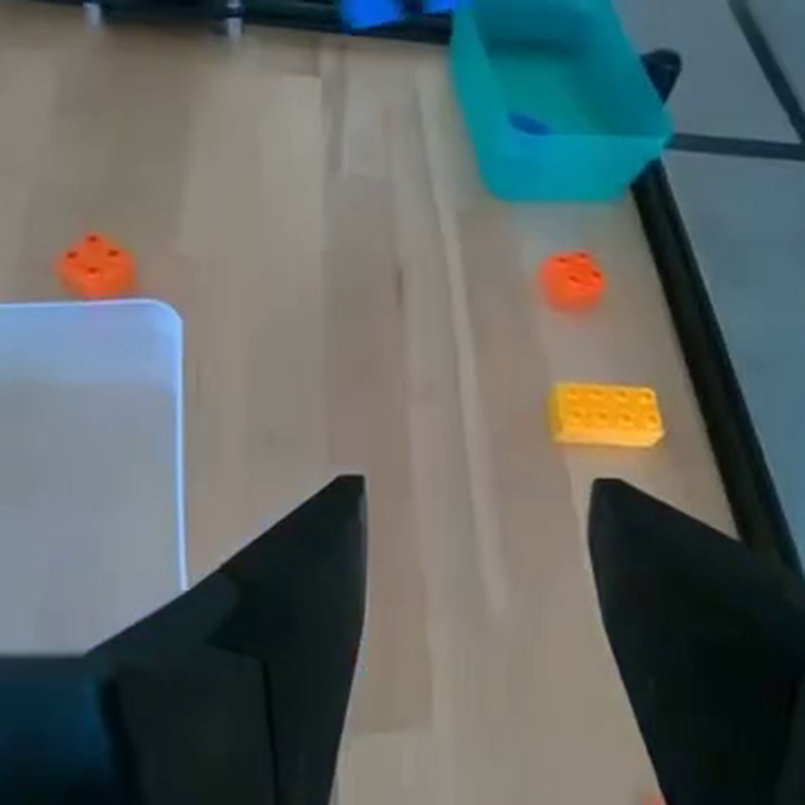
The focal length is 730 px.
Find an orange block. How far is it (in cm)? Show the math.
Position in the image: (95, 264)
Edges: (59, 266), (135, 266)
Size in the image = 135 - 59 = 76 px
Actual size: about 4.3 cm
Depth = focal length * actual size / size in the image = 730 * 4.3 / 76 = 41.3 cm
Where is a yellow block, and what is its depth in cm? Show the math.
Position in the image: (600, 414)
Edges: (550, 412), (659, 417)
Size in the image = sqrt((659 - 550)^2 + (417 - 412)^2) = 109 px
Actual size: about 6.7 cm
Depth = focal length * actual size / size in the image = 730 * 6.7 / 109 = 44.9 cm
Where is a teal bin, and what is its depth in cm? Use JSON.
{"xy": [562, 103], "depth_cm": 60.6}
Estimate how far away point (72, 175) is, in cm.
48.2
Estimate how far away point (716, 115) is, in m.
2.001
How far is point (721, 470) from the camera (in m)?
0.455
